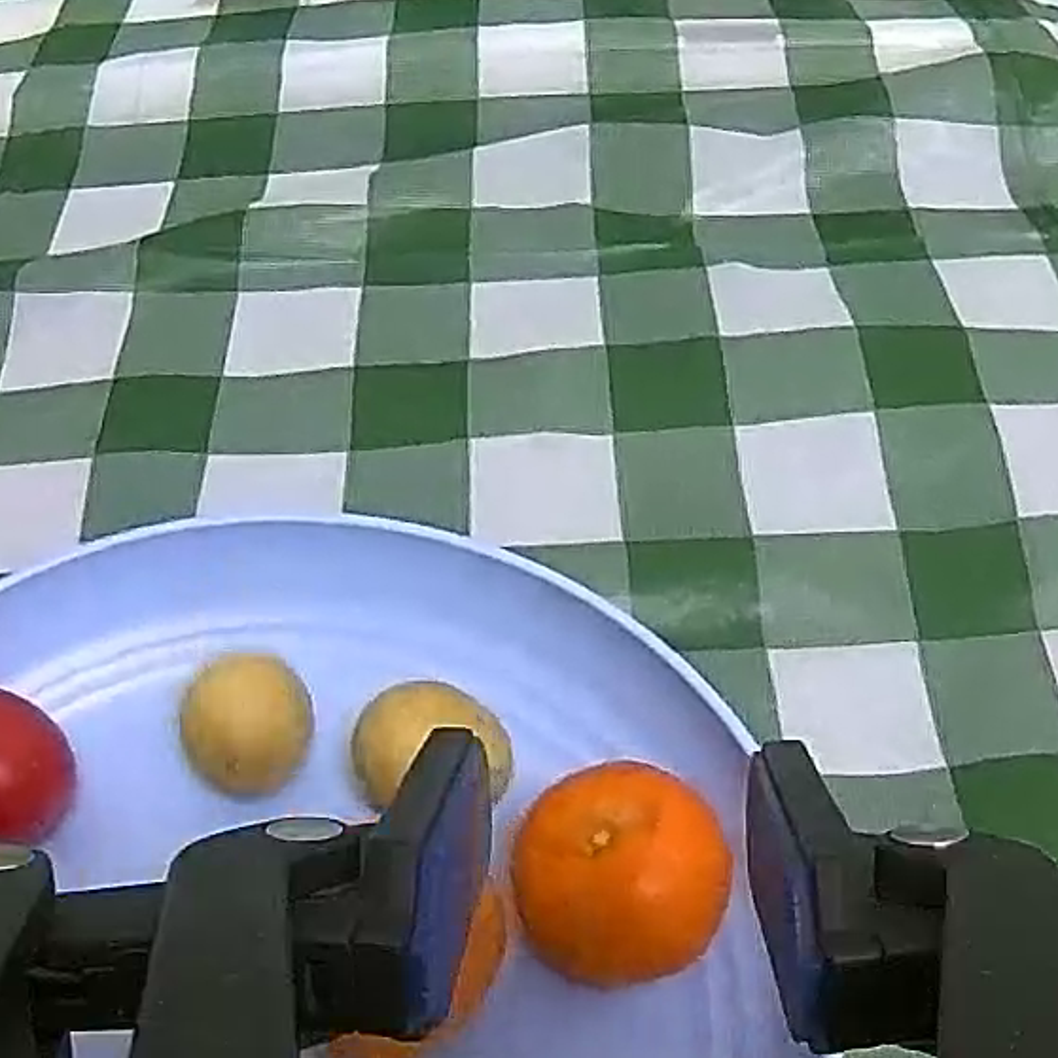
**Quick check: width of the small yellow fruit at [248, 720] (inches)? Format: JSON**
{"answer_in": 1.0}

**What depth does the camera see the red tomato-like fruit at [6, 788] at (inches)? Format: JSON**
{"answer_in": 9.3}

**The orange at [616, 865] to the red tomato-like fruit at [6, 788], how far (inches)? Format: JSON**
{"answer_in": 4.4}

